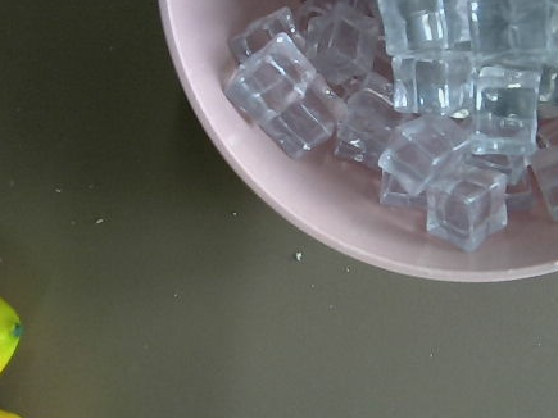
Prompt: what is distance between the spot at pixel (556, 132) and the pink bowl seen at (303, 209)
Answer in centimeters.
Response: 10 cm

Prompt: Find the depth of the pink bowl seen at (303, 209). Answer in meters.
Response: 0.20 m

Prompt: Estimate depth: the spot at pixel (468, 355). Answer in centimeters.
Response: 31 cm

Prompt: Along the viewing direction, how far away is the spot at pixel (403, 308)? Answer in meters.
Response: 0.30 m

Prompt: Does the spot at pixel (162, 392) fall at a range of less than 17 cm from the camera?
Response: No

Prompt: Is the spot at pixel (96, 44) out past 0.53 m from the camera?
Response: No

